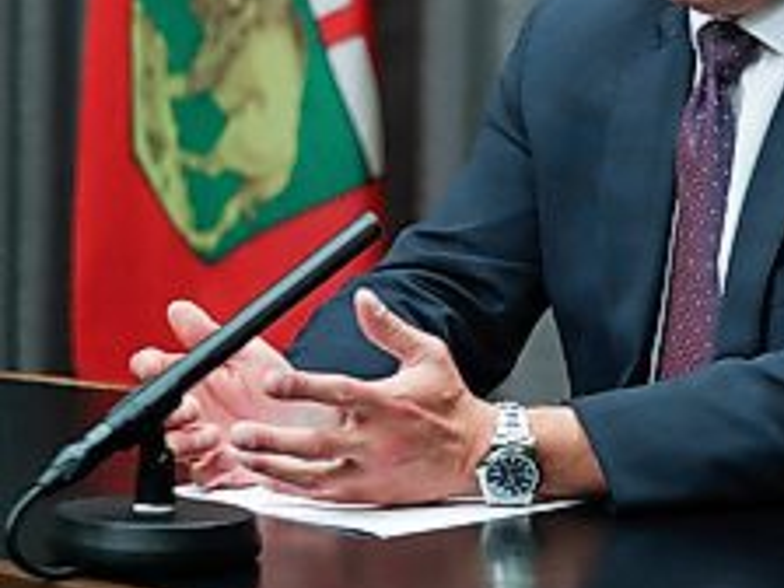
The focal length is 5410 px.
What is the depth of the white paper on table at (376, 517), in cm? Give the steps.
Edge pixels: (175, 489), (574, 507)
Actual span across the view ≈ 29.8 cm
Span in pixels = √((574 − 175)² + (507 − 489)²) = 399 px
Depth = focal length × actual span / span in pixels = 5410 × 29.8 / 399 = 404.1 cm
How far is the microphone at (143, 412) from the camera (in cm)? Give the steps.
Edge pixels: (4, 554), (381, 227)
Actual span across the view ≈ 33.3 cm
Span in pixels = √((381 − 4)² + (554 − 227)²) = 499 px
Depth = focal length × actual span / span in pixels = 5410 × 33.3 / 499 = 361.0 cm
